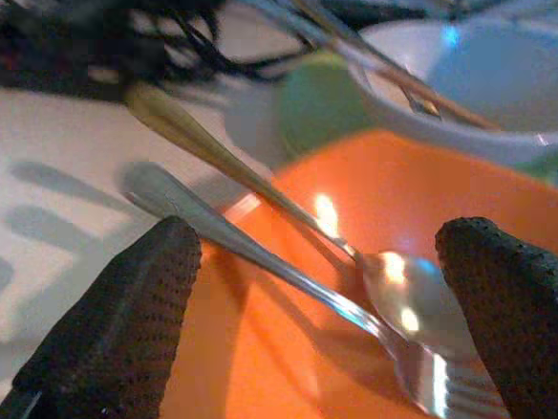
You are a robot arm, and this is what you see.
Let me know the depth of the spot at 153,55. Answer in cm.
About 32.2 cm from the camera.
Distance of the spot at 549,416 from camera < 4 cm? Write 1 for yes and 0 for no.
0
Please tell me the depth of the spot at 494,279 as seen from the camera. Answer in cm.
7.8 cm, roughly.
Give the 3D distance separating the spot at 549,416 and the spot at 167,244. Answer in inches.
roughly 3.0 in
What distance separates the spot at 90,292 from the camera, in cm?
6.9 cm or so.
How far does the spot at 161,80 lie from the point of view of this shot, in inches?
It's roughly 13.0 in from the lens.
